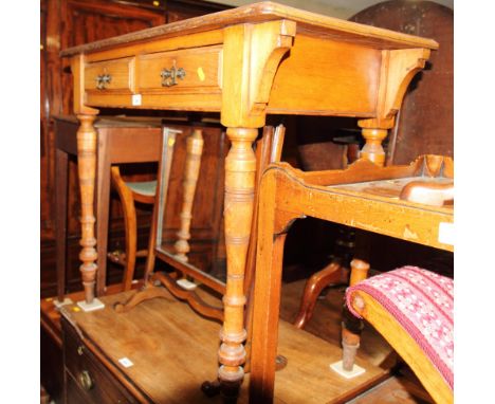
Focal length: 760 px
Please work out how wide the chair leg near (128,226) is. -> 0.04m.
